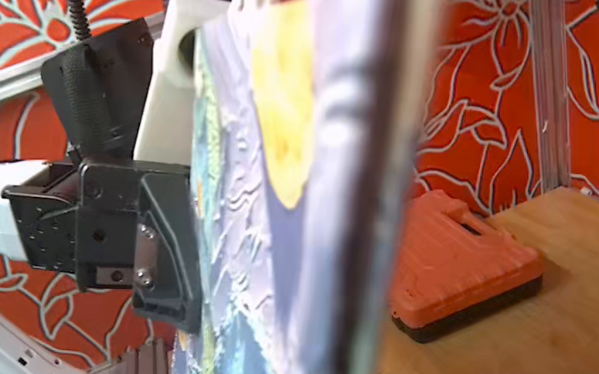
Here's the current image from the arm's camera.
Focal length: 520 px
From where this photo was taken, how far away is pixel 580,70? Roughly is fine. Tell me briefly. Close to 847 mm.
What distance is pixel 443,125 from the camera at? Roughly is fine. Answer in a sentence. That's 876 mm.
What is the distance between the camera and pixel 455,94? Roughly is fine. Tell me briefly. Maybe 868 mm.
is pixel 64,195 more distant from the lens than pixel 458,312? nope
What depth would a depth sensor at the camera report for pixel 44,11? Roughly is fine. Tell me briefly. Maybe 669 mm.
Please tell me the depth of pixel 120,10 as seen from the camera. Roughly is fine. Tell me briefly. 695 mm, roughly.
